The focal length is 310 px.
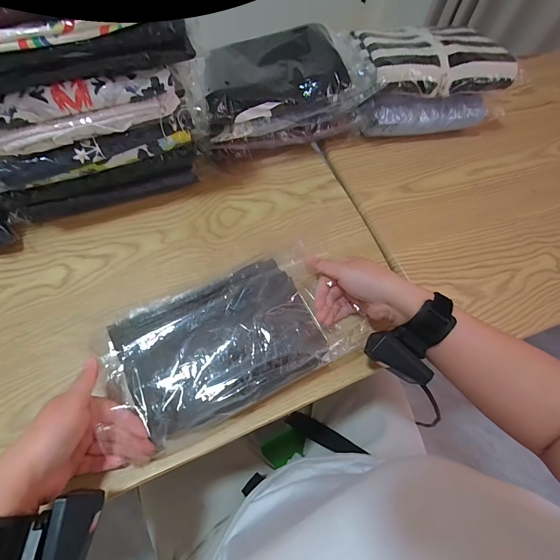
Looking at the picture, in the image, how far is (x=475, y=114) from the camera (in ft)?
1.794

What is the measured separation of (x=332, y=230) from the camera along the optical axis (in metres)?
0.462

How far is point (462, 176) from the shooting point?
1.765 feet

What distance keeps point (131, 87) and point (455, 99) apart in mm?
504

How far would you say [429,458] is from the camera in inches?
9.31

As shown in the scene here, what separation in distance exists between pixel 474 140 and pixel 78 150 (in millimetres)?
665

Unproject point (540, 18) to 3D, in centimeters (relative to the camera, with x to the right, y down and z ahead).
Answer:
(87.9, -88.4, 103.6)

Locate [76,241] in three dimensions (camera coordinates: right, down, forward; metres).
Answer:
(-0.279, -0.052, 0.419)

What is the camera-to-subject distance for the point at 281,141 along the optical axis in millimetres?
506

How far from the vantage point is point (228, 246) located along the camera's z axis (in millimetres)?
436

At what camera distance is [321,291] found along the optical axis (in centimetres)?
36.4

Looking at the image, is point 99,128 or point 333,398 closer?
point 99,128

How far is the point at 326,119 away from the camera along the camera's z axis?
515 millimetres

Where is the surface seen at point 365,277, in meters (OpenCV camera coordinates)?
(0.095, -0.003, 0.339)

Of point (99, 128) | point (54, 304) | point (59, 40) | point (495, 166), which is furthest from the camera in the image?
point (495, 166)

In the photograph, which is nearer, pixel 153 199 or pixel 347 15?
pixel 153 199

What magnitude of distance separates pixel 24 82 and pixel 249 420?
418 millimetres

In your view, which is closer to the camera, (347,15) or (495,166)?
(495,166)

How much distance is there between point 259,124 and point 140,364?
0.375 meters

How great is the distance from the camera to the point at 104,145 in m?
0.364

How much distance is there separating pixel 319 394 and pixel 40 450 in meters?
0.262

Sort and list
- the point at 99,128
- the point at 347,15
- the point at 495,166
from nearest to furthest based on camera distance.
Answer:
the point at 99,128
the point at 495,166
the point at 347,15

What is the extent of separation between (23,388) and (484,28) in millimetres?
1736
